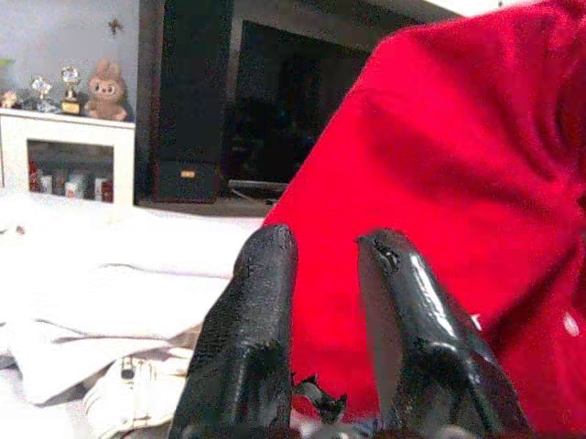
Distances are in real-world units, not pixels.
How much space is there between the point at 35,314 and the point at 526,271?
1.075 ft

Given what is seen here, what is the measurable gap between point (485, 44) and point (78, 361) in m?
0.317

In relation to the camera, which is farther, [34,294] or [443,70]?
[34,294]

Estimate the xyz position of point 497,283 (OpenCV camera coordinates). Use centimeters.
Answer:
(8.1, 2.5, 14.9)

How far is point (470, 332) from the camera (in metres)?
0.062

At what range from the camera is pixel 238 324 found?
2.39 inches

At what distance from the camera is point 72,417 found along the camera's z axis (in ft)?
0.794

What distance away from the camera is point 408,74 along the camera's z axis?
0.182 metres

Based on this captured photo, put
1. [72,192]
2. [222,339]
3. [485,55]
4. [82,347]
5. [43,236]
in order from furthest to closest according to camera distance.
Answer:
[72,192]
[43,236]
[82,347]
[485,55]
[222,339]

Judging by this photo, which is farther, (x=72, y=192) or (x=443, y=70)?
(x=72, y=192)

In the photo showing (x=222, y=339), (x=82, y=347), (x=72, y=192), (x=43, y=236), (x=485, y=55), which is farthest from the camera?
(x=72, y=192)

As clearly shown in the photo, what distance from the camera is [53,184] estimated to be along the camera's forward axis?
116.6cm

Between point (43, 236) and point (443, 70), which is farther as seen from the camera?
point (43, 236)

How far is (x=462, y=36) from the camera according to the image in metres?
0.174

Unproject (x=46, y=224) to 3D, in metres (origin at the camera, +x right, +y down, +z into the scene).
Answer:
(-0.368, 0.005, 0.546)

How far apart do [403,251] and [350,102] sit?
0.131m

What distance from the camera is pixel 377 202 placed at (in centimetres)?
17.3

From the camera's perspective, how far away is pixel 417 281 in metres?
0.069

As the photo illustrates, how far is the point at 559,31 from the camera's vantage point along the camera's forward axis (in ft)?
0.498

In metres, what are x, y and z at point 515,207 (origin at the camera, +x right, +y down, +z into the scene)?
(0.090, -0.006, 0.152)

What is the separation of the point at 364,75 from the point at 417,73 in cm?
2.6

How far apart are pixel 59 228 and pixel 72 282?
0.269m

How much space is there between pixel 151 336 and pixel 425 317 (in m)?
0.266
